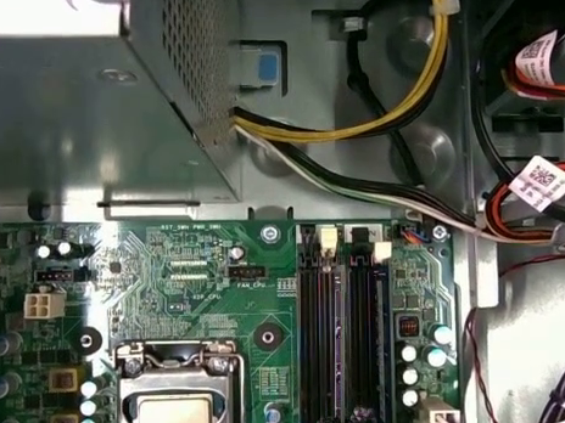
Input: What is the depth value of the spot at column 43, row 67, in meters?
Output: Maybe 0.079 meters.
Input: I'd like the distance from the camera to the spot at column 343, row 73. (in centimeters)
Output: That's 22.7 centimeters.
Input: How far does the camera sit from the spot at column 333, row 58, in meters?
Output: Roughly 0.229 meters.
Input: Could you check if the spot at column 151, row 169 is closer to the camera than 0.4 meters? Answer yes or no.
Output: yes
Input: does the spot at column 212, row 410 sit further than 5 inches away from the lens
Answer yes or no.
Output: yes
